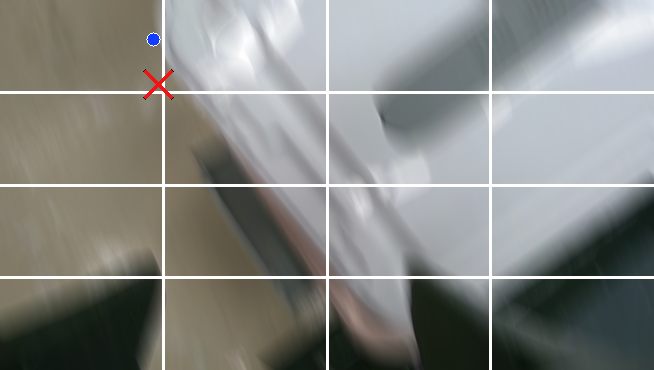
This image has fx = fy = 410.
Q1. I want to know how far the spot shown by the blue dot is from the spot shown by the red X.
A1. That's roughly 0.038 m.

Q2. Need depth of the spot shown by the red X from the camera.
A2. Roughly 0.346 m.

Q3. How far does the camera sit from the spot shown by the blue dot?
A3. Approximately 0.349 m.

